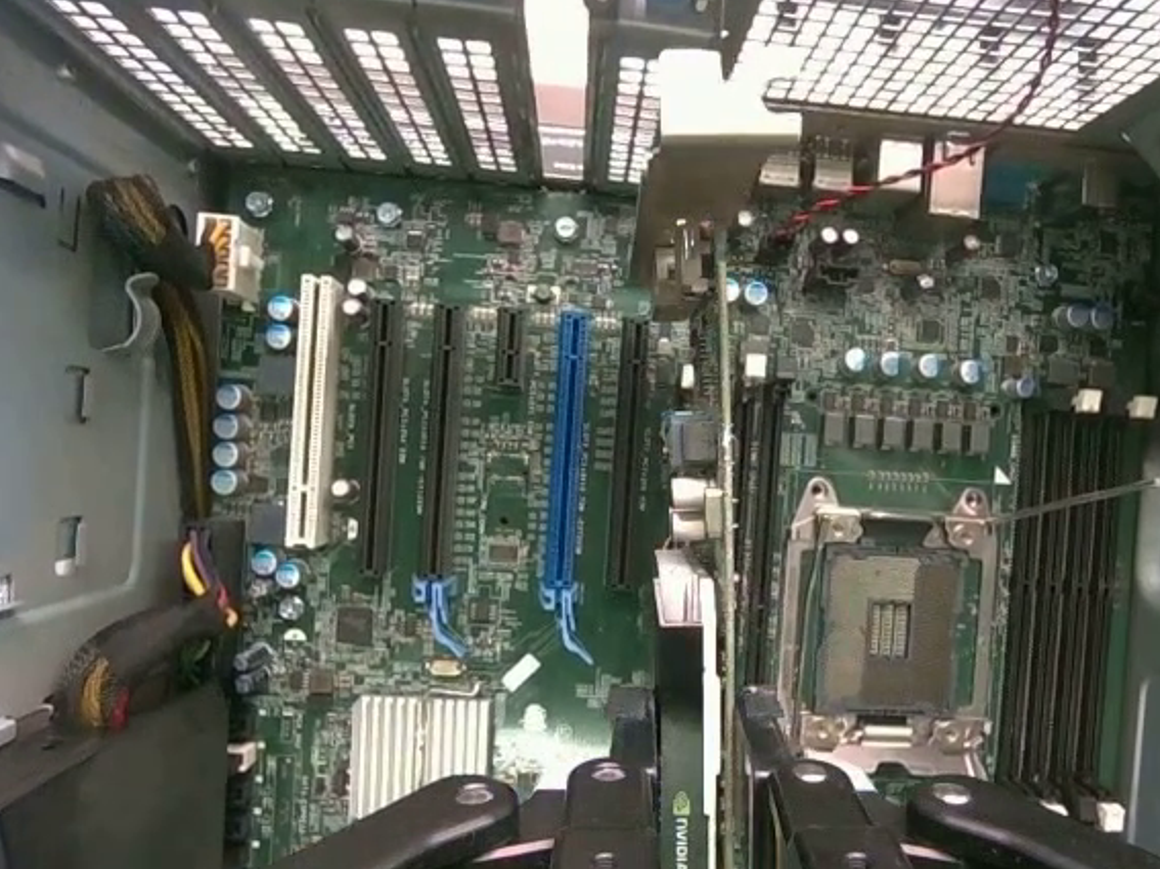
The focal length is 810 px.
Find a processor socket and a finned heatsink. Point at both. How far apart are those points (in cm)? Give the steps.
Processor socket: at (880, 622), depth: about 28.1 cm
Finned heatsink: at (424, 751), depth: about 26.4 cm
Difference in the image plane: about 16.0 cm
Depth difference = 28.1 - 26.4 = 1.7 cm
Straight-line distance = sqrt(difference in the image plane^2 + depth difference^2) = sqrt(16.0^2 + 1.7^2) = 16.1 cm
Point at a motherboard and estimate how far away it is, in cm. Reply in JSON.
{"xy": [512, 692], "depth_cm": 27.0}
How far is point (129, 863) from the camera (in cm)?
19.1
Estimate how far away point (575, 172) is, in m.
0.254
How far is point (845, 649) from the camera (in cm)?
27.8
